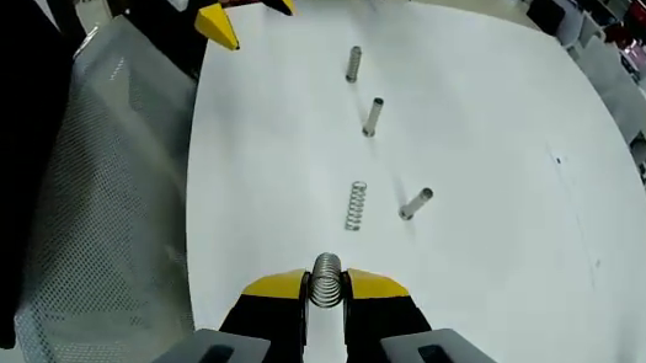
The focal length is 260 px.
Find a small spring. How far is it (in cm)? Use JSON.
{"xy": [354, 212], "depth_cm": 26.9}
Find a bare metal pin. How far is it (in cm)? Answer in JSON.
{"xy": [406, 212], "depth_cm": 26.1}
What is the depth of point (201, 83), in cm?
36.0
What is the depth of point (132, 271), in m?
0.21
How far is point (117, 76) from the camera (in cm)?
23.0
